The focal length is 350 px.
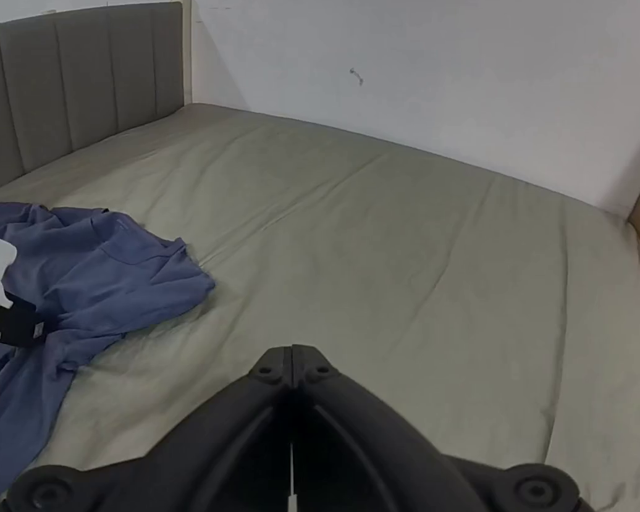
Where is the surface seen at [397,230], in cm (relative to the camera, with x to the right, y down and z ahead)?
(13.6, -4.3, 60.4)

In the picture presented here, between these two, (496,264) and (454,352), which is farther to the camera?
(496,264)

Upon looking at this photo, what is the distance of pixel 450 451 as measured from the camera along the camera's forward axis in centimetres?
31.1

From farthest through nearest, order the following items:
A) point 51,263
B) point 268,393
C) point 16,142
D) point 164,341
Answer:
point 16,142 > point 51,263 > point 164,341 > point 268,393

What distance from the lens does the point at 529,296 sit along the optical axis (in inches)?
19.85

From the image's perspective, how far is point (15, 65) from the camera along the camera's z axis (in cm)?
47.1

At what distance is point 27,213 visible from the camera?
1.578 feet

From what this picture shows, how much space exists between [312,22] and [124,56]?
541mm

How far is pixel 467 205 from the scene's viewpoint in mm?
708

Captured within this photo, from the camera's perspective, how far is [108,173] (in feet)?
2.115

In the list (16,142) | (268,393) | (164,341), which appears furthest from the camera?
(16,142)

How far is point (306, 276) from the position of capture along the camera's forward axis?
0.488 meters

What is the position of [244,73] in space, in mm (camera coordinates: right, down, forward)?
(-236, -577, 995)

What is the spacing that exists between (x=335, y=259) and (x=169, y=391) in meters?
0.300

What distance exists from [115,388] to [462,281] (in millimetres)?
484

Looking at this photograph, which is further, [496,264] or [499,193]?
[499,193]

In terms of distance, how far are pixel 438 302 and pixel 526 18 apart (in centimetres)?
75.3

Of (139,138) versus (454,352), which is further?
(139,138)

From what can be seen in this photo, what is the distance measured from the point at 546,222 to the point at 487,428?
22.10 inches

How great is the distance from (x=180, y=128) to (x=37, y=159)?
1.311ft

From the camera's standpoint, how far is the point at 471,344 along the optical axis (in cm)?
42.2

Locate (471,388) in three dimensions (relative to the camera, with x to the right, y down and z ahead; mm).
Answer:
(175, 157, 372)

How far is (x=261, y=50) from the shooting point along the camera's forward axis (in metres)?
0.932
